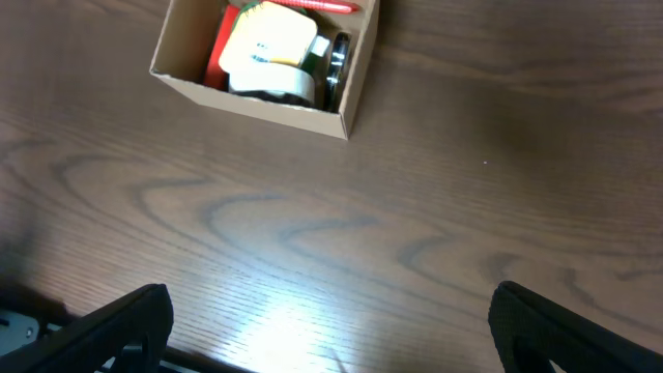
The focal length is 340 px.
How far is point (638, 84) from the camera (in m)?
0.362
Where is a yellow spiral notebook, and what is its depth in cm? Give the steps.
Pixel: (275, 32)
Endpoints: (234, 28), (302, 60)
Span in pixels = √((302 - 234)² + (60 - 28)²) = 75 px
Actual span ≈ 7.1 cm
Depth = focal length · actual span / span in pixels = 340 · 7.1 / 75 = 32.2 cm
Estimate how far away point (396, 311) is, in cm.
36.5
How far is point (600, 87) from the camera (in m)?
0.366
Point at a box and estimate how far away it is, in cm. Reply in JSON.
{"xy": [194, 16], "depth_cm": 34.8}
